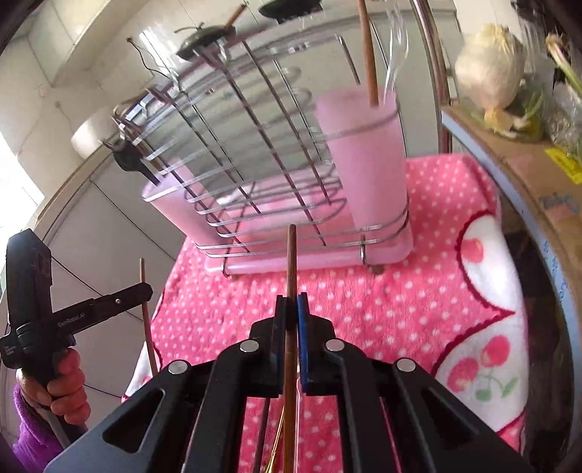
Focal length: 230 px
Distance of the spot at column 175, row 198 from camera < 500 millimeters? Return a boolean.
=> True
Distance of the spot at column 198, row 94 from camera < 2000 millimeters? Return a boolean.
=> True
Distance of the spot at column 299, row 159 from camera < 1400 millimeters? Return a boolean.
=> True
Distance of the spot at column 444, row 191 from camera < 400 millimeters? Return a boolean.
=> True
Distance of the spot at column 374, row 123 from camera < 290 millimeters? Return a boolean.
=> True
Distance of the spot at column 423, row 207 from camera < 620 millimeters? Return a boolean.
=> True
